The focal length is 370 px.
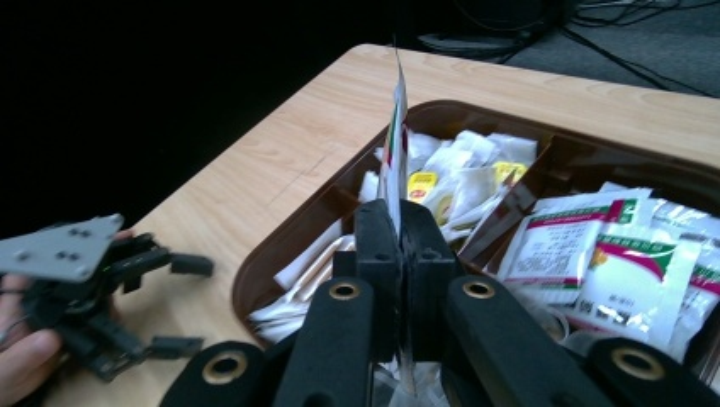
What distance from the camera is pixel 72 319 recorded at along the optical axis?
0.914ft

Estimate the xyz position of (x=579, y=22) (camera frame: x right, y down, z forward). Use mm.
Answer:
(987, -808, 1638)

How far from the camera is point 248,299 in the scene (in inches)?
10.85

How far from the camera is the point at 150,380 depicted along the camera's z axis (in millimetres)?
315

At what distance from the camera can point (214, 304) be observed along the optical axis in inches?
13.72

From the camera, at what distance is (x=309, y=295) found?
27.8 cm

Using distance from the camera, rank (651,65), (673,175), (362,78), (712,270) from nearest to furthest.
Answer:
(712,270) < (673,175) < (362,78) < (651,65)

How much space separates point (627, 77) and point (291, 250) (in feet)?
5.108

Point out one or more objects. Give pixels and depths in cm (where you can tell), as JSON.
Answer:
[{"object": "thin white packet", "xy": [394, 128]}, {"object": "tray", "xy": [281, 246], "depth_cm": 29.3}]

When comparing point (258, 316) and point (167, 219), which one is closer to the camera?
point (258, 316)

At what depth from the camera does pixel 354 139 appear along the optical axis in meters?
0.440

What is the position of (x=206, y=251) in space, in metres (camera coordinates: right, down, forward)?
(-0.165, 0.053, 0.397)

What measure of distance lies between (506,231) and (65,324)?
338mm

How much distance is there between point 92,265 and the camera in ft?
0.843

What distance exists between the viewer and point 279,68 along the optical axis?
0.830 meters

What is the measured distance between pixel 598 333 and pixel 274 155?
1.265 feet

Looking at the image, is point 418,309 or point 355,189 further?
point 355,189

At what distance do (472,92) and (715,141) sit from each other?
0.219m
